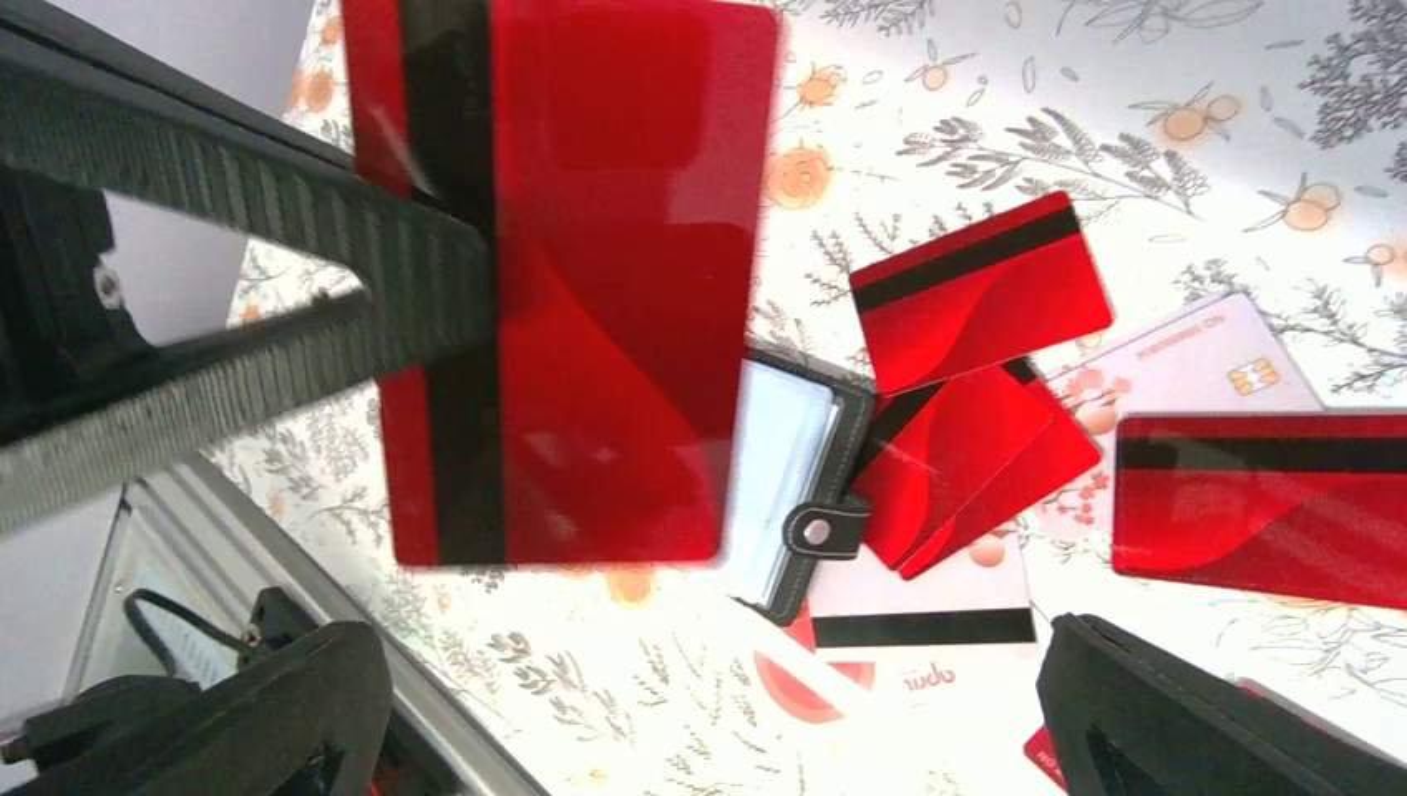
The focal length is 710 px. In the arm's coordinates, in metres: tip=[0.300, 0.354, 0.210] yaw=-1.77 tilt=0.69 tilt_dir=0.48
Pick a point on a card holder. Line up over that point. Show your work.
Card holder: pixel (823, 526)
Where the gripper would land: (968, 527)
Offset right in the picture ≈ -0.043 m
Offset up in the picture ≈ 0.002 m
Picture right, in the arm's axes = (cos(yaw), sin(yaw)) = (cos(-1.77), sin(-1.77)) = (-0.198, -0.980)
Picture up, in the arm's axes = (-sin(yaw), cos(yaw)) = (0.980, -0.198)
Move = offset right × picture right + offset up × picture up = -0.043 × (-0.198, -0.980) + 0.002 × (0.980, -0.198) = (0.010, 0.042) m
Target = tip + move = (0.300, 0.354) + (0.010, 0.042) = (0.310, 0.396) m
Length of the move = √(0.010² + 0.042²) = 0.043 m
Lined up already (within 0.02 m)? 0.043 ≥ 0.02, so no
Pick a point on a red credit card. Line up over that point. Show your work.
Red credit card: pixel (1258, 496)
Where the gripper would land: (968, 527)
Offset right in the picture ≈ 0.089 m
Offset up in the picture ≈ 0.013 m
Picture right, in the arm's axes = (cos(yaw), sin(yaw)) = (cos(-1.77), sin(-1.77)) = (-0.198, -0.980)
Picture up, in the arm's axes = (-sin(yaw), cos(yaw)) = (0.980, -0.198)
Move = offset right × picture right + offset up × picture up = 0.089 × (-0.198, -0.980) + 0.013 × (0.980, -0.198) = (-0.005, -0.090) m
Target = tip + move = (0.300, 0.354) + (-0.005, -0.090) = (0.295, 0.264) m
Length of the move = √((-0.005)² + (-0.090)²) = 0.090 m
Lined up already (within 0.02 m)? 0.090 ≥ 0.02, so no
